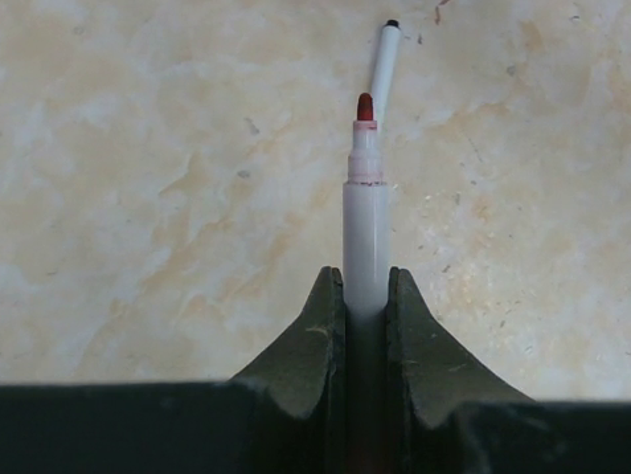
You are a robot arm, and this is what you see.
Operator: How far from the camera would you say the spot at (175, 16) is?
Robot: 30.1 cm
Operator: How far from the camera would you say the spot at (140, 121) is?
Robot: 29.3 cm
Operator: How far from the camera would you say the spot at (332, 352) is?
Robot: 9.5 cm
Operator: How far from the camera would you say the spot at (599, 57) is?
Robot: 33.0 cm
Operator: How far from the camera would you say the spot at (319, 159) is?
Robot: 30.2 cm
